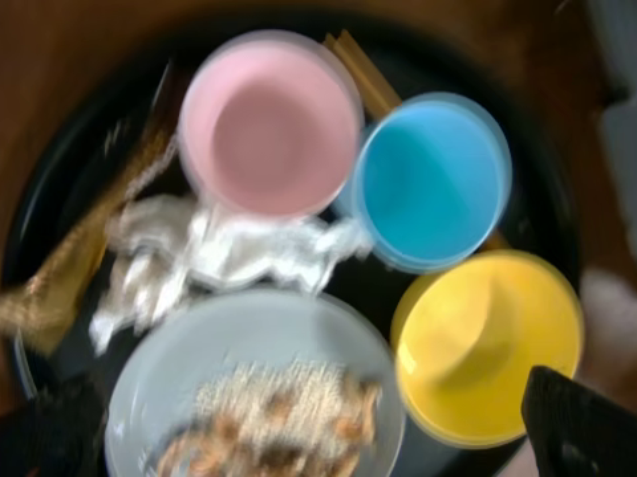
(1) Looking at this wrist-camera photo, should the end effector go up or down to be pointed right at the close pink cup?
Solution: Up
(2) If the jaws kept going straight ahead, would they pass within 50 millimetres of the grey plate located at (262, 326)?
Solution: No
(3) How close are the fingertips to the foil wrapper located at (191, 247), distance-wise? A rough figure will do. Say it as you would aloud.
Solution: One hundred fifty-three millimetres
